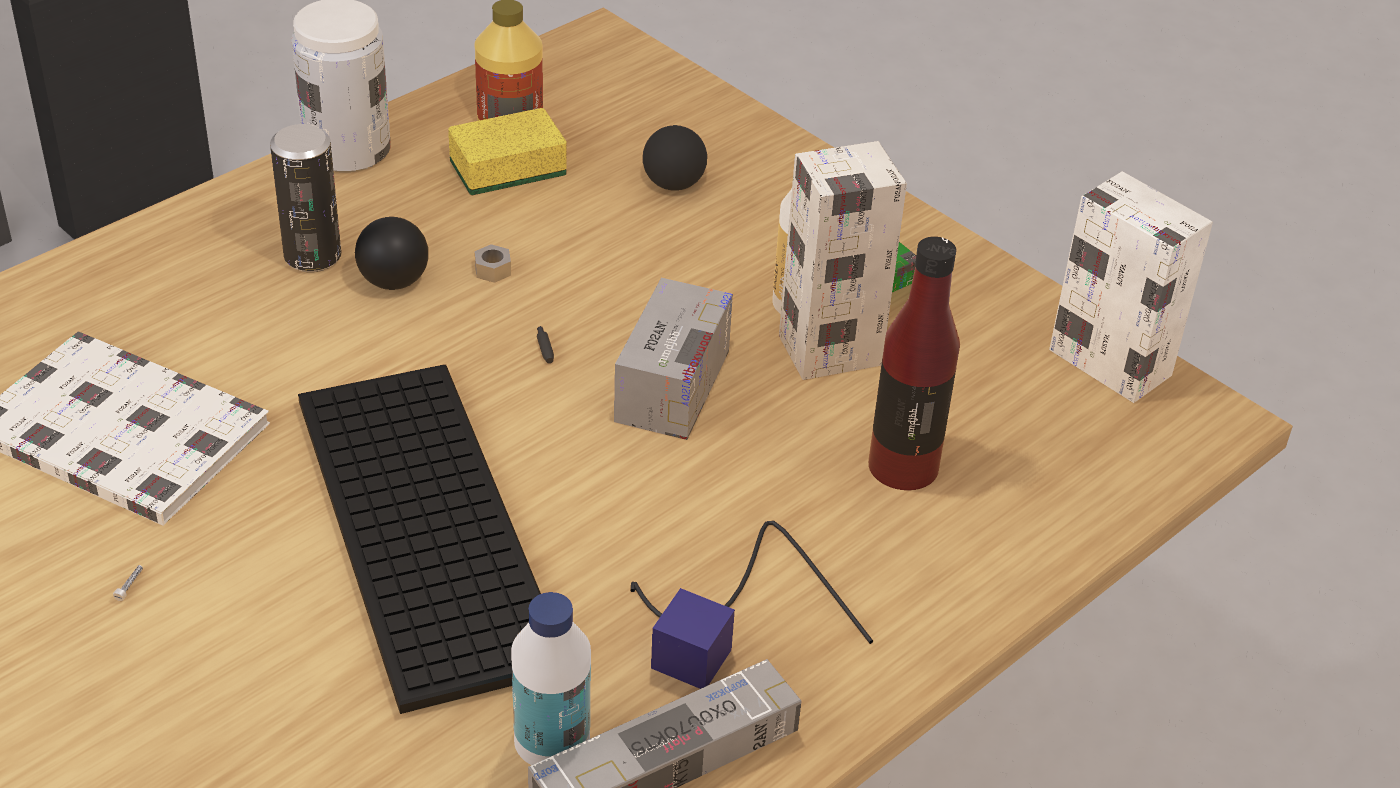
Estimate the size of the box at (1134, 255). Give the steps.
True span ~ 18.3 cm
Opposite edges: (1101, 382), (1152, 188)
Apparent span = sqrt((1152 - 1101)**2 + (382 - 188)**2) = 201 px
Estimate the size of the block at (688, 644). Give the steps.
True span ~ 6.4 cm
Opposite edges: (675, 678), (708, 599)
Apparent span = sqrt((708 - 675)**2 + (678 - 599)**2) = 86 px
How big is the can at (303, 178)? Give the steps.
True span ~ 13.9 cm
Opposite edges: (298, 124), (313, 271)
Apparent span = sqrt((313 - 298)**2 + (271 - 124)**2) = 148 px
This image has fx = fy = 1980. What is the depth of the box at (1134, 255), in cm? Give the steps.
Distance = focal length * true span / apparent span = 1980 * 18.3 / 201 = 180.3 cm
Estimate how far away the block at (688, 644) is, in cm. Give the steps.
Distance = focal length * true span / apparent span = 1980 * 6.4 / 86 = 147.3 cm
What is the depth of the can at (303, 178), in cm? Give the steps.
Distance = focal length * true span / apparent span = 1980 * 13.9 / 148 = 186.0 cm
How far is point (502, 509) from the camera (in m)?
1.597
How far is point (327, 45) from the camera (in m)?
1.857
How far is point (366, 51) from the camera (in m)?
1.876
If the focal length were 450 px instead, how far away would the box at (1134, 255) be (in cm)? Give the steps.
Distance = focal length * true span / apparent span = 450 * 18.3 / 201 = 41.0 cm
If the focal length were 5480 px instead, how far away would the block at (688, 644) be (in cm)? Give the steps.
Distance = focal length * true span / apparent span = 5480 * 6.4 / 86 = 407.8 cm
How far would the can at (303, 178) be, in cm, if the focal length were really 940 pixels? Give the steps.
Distance = focal length * true span / apparent span = 940 * 13.9 / 148 = 88.3 cm
